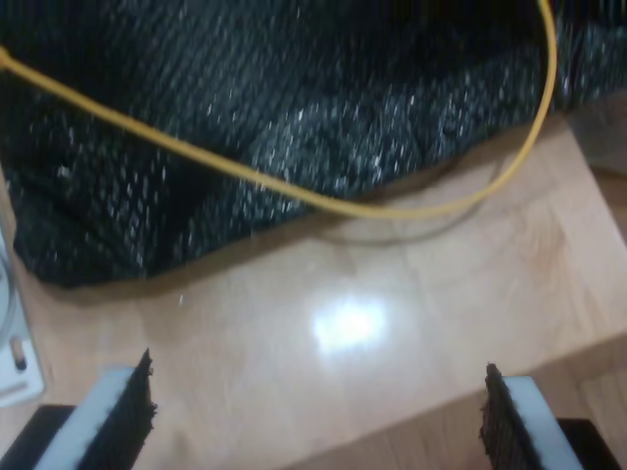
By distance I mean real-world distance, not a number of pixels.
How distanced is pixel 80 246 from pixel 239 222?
4.70 inches

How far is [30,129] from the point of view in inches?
18.13

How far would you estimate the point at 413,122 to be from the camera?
1.490ft

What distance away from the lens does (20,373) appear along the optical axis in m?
0.46

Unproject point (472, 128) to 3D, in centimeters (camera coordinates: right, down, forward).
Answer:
(11.7, -8.0, 46.0)

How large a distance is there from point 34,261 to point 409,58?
32.5 cm

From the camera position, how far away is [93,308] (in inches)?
18.85

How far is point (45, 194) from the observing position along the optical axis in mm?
456

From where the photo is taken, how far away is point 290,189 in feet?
1.46

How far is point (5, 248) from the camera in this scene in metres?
0.48

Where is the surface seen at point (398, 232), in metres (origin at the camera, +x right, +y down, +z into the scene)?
(0.063, 0.000, 0.486)

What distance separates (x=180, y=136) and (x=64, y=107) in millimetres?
93

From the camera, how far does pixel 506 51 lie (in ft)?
1.54

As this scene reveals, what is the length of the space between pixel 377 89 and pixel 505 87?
0.10 metres

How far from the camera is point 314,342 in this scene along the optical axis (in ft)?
1.53

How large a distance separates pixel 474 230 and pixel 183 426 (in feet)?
0.91

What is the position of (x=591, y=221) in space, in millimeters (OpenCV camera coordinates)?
(222, -9, 494)

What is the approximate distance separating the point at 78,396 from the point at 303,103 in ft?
0.93
